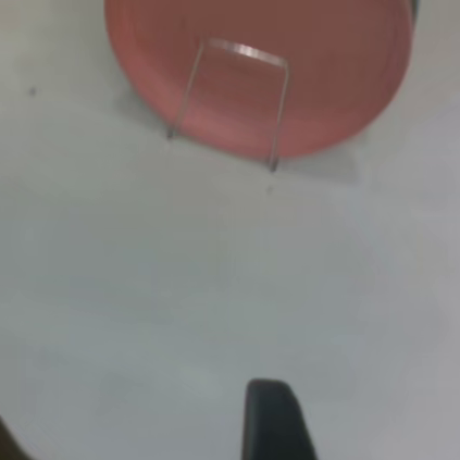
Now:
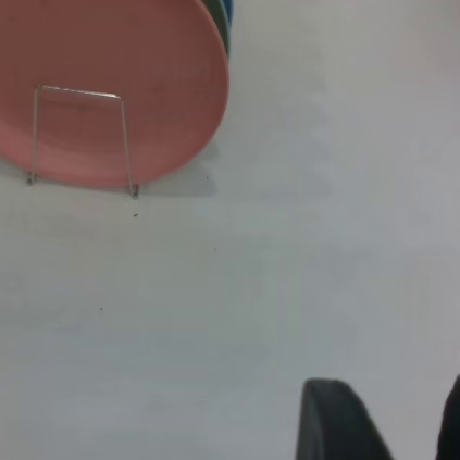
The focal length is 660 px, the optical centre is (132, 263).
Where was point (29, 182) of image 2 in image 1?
[170, 137]
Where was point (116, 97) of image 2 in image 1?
[282, 64]
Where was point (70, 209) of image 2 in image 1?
[206, 171]
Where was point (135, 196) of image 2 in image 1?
[273, 170]
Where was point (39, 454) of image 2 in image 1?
[137, 402]
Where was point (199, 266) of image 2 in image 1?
[328, 254]
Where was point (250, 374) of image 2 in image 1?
[361, 374]
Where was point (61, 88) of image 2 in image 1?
[225, 47]
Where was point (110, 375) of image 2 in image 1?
[218, 343]
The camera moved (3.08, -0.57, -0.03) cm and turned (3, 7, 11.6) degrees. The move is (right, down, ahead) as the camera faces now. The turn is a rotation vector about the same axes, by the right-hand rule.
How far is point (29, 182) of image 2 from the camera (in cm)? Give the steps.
Match in image 1: (170, 137)
Lens distortion: small
With the camera's turn undone = (170, 137) rotated by (-3, -7, -11.6) degrees = (67, 175)
Shift in x = 67 - 29 = 38 px
Pixels from centre = 67 - 132 = -65 px
Depth = (focal length × move right - pixels from centre × move ahead) / shift = (660 × 3.08 - (-65) × (-0.03)) / 38 = (2032.8 - 1.95) / 38 = 2030.85 / 38 = 53.4 cm
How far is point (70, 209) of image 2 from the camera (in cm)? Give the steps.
Match in image 1: (206, 171)
Lens distortion: small
With the camera's turn undone = (206, 171) rotated by (-3, -7, -11.6) degrees = (109, 201)
Shift in x = 109 - 70 = 39 px
Pixels from centre = 109 - 132 = -23 px
Depth = (focal length × move right - pixels from centre × move ahead) / shift = (660 × 3.08 - (-23) × (-0.03)) / 39 = (2032.8 - 0.69) / 39 = 2032.11 / 39 = 52.1 cm
